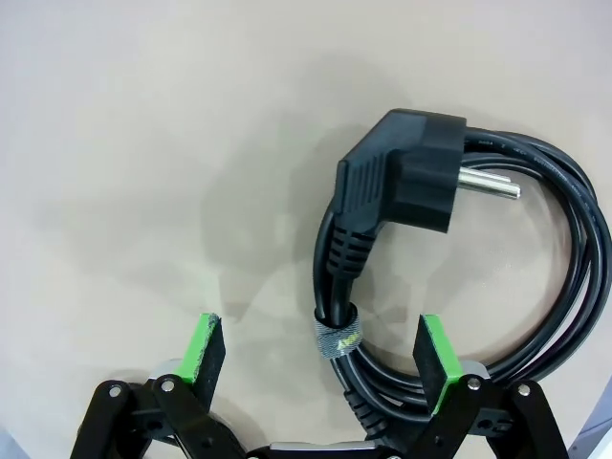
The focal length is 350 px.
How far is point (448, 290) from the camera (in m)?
0.147
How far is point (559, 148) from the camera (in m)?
0.120
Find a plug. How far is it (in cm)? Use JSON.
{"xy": [403, 174], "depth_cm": 9.7}
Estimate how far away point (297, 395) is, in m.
0.173
